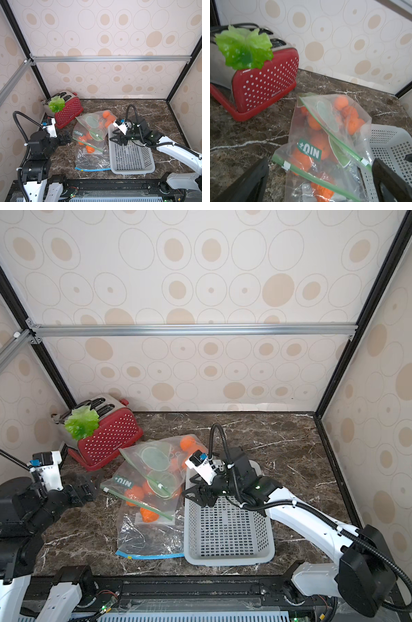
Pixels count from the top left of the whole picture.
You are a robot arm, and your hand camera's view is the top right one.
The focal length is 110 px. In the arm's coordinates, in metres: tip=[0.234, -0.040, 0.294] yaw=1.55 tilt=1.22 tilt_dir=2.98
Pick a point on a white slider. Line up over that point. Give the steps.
White slider: at (286, 165)
Going straight down, the gripper lands at: (279, 193)
Error right in the image ≈ -0.010 m (as if seen from straight overhead; perspective puts the point's pixel right of the landing spot)
Error up in the image ≈ 0.032 m
Image right, in the arm's axes = (cos(yaw), sin(yaw)) = (cos(1.55), sin(1.55)) = (0.021, 1.000)
Image up, in the arm's axes = (-sin(yaw), cos(yaw)) = (-1.000, 0.021)
Move = error right × image right + error up × image up = -0.010 × (0.021, 1.000) + 0.032 × (-1.000, 0.021) = (-0.032, -0.009) m
Goal = tip + move = (0.234, -0.040) + (-0.032, -0.009) = (0.202, -0.049) m
Length of the move = √((-0.032)² + (-0.009)²) = 0.033 m
Lined up before moving (within 0.02 m)? 0.033 ≥ 0.02, so no
